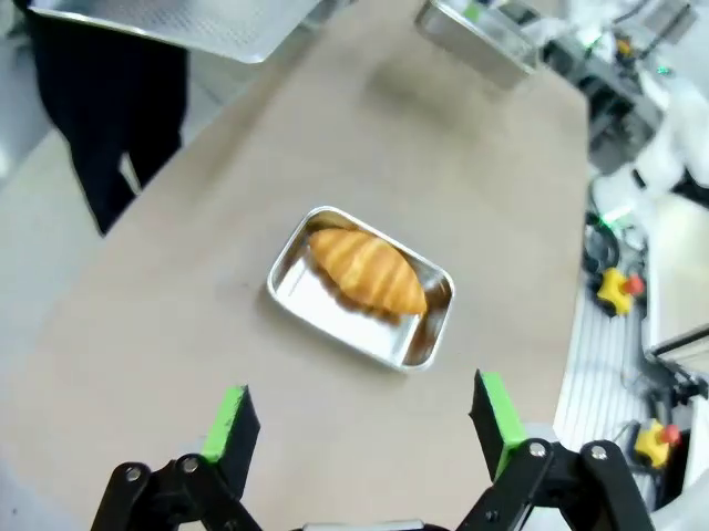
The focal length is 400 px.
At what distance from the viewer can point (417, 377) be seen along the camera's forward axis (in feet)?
1.45

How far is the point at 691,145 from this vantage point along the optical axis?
0.59 m

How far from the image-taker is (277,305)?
42.7 cm

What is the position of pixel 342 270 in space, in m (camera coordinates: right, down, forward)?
(-0.012, -0.001, 0.421)

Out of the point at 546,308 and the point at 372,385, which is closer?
the point at 372,385

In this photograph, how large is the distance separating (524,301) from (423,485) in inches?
11.38

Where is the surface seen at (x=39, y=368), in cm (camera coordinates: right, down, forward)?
(-32.8, 10.2, 31.8)

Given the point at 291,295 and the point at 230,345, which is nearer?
the point at 230,345

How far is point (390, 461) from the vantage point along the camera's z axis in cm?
39.3

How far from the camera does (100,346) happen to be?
1.151 ft

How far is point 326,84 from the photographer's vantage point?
0.59 m

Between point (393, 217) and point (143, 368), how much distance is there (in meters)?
0.35

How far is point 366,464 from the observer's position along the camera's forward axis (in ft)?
1.26

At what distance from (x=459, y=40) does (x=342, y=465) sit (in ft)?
1.78

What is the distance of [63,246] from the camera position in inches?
47.75

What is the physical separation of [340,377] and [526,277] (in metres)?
0.32

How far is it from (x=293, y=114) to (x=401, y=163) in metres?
0.17

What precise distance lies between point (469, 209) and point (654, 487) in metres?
0.76

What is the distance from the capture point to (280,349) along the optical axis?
0.41 m

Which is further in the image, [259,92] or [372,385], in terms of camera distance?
[259,92]

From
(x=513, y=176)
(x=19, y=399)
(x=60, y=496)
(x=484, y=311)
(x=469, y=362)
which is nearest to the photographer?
(x=60, y=496)

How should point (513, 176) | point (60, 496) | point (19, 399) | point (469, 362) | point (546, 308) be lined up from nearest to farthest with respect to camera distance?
point (60, 496)
point (19, 399)
point (469, 362)
point (546, 308)
point (513, 176)

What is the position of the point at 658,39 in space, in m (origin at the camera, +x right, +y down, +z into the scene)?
(1.636, -1.251, 1.438)
